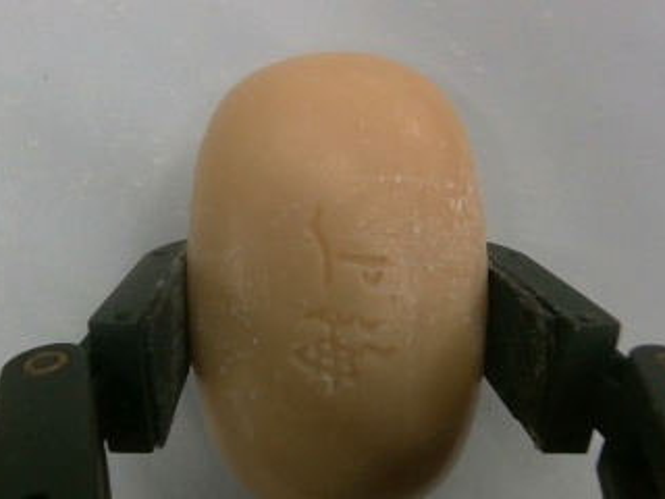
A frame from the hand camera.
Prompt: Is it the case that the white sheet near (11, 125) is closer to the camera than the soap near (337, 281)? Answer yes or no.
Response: No

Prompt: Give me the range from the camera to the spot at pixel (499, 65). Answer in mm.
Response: 102 millimeters

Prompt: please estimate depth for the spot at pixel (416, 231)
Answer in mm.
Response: 73 millimeters

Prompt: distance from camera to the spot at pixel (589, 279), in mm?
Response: 104 millimeters

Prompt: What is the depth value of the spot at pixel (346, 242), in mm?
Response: 70 millimeters

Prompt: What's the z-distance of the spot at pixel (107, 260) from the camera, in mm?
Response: 97 millimeters

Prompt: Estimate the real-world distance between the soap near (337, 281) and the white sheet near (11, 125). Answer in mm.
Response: 84 millimeters

